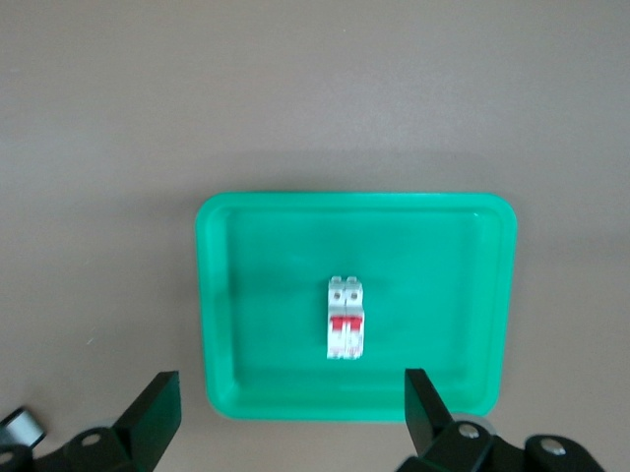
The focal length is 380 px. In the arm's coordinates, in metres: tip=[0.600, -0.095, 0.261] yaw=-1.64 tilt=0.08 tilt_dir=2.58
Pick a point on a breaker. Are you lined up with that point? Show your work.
Breaker: pixel (346, 316)
Where the gripper would land: (314, 246)
Error right in the image ≈ 0.033 m
Error up in the image ≈ -0.057 m
Image right, in the arm's axes = (cos(yaw), sin(yaw)) = (cos(-1.64), sin(-1.64)) = (-0.069, -0.998)
Image up, in the arm's axes = (-sin(yaw), cos(yaw)) = (0.998, -0.069)
Move = error right × image right + error up × image up = 0.033 × (-0.069, -0.998) + (-0.057) × (0.998, -0.069) = (-0.059, -0.029) m
Goal = tip + move = (0.600, -0.095) + (-0.059, -0.029) = (0.541, -0.124) m
Length of the move = √((-0.059)² + (-0.029)²) = 0.066 m
Lined up (within 0.02 m)? 0.066 ≥ 0.02, so no
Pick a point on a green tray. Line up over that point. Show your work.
Green tray: pixel (227, 296)
Where the gripper would land: (314, 246)
Error right in the image ≈ -0.100 m
Error up in the image ≈ -0.059 m
Image right, in the arm's axes = (cos(yaw), sin(yaw)) = (cos(-1.64), sin(-1.64)) = (-0.069, -0.998)
Image up, in the arm's axes = (-sin(yaw), cos(yaw)) = (0.998, -0.069)
Move = error right × image right + error up × image up = -0.100 × (-0.069, -0.998) + (-0.059) × (0.998, -0.069) = (-0.052, 0.104) m
Goal = tip + move = (0.600, -0.095) + (-0.052, 0.104) = (0.548, 0.009) m
Length of the move = √((-0.052)² + 0.104²) = 0.116 m
Lined up to begin with (within 0.02 m)? 0.116 ≥ 0.02, so no
